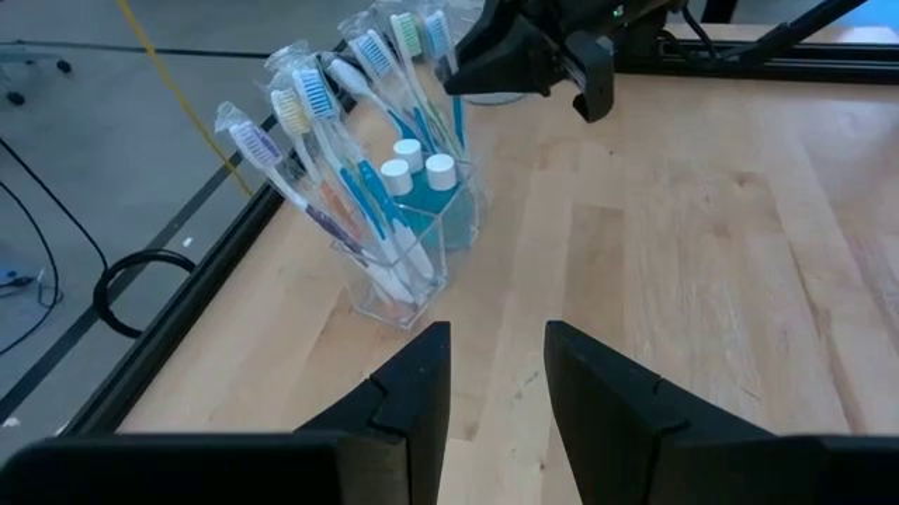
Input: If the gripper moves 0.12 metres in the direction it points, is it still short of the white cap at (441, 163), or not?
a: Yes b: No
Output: a
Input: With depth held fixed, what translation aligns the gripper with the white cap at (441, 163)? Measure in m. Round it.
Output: Left: 0.02 metres, up: 0.00 metres.
